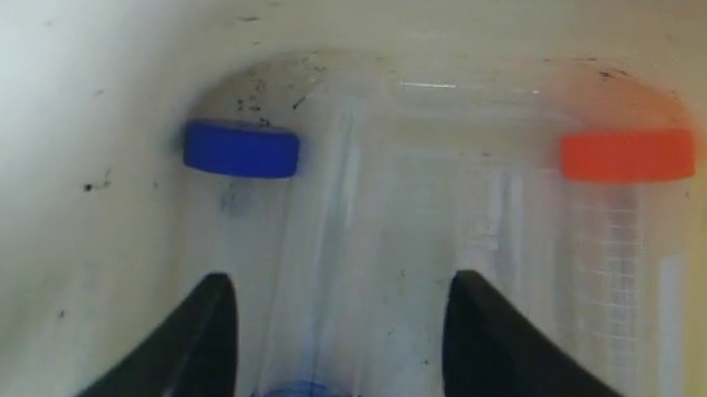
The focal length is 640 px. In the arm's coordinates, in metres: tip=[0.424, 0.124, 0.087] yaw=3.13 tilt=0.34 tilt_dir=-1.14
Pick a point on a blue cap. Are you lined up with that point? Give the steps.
Blue cap: pixel (233, 149)
Where the gripper would land: (374, 246)
Error right in the picture ≈ -0.040 m
Error up in the picture ≈ 0.028 m
Picture right, in the arm's axes = (cos(yaw), sin(yaw)) = (cos(3.13), sin(3.13)) = (-1.000, 0.012)
Picture up, in the arm's axes = (-sin(yaw), cos(yaw)) = (-0.012, -1.000)
Move = error right × picture right + error up × picture up = -0.040 × (-1.000, 0.012) + 0.028 × (-0.012, -1.000) = (0.040, -0.028) m
Goal = tip + move = (0.424, 0.124) + (0.040, -0.028) = (0.464, 0.096) m
Distance to move = √(0.040² + (-0.028)²) = 0.049 m
Lined up (within 0.02 m)? 0.049 ≥ 0.02, so no
